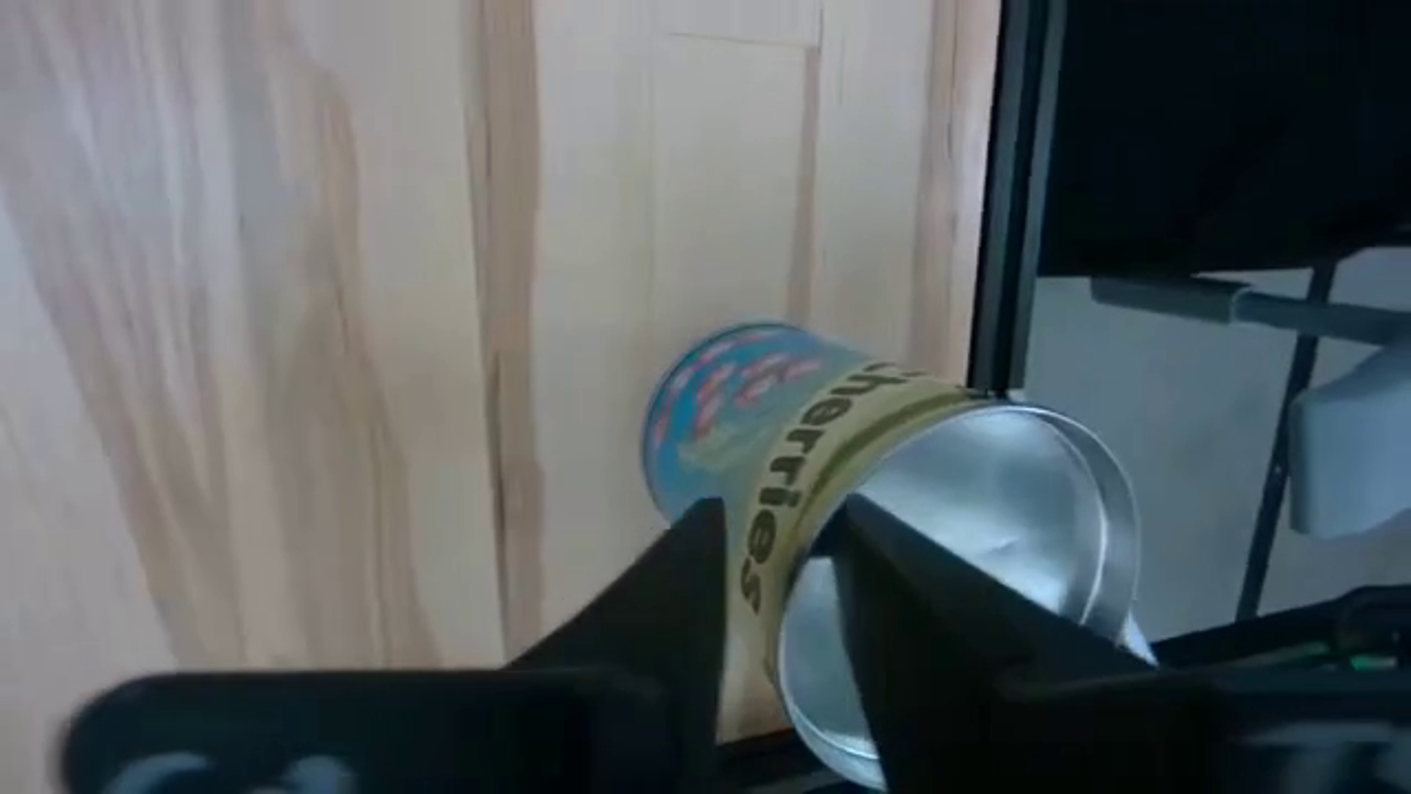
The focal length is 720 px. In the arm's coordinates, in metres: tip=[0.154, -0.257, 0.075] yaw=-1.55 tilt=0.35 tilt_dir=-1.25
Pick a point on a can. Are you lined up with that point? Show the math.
Can: at (1010, 514)
Spot straight below the gripper: (764, 514)
Offset right in the image ≈ 0.049 m
Offset up in the image ≈ -0.007 m
Image right, in the arm's axes = (cos(yaw), sin(yaw)) = (cos(-1.55), sin(-1.55)) = (0.021, -1.000)
Image up, in the arm's axes = (-sin(yaw), cos(yaw)) = (1.000, 0.021)
Move = offset right × image right + offset up × image up = 0.049 × (0.021, -1.000) + (-0.007) × (1.000, 0.021) = (-0.006, -0.049) m
New position = tip + move = (0.154, -0.257) + (-0.006, -0.049) = (0.148, -0.306) m
Length of the move = √((-0.006)² + (-0.049)²) = 0.049 m
Lined up (within 0.02 m)? 0.049 ≥ 0.02, so no
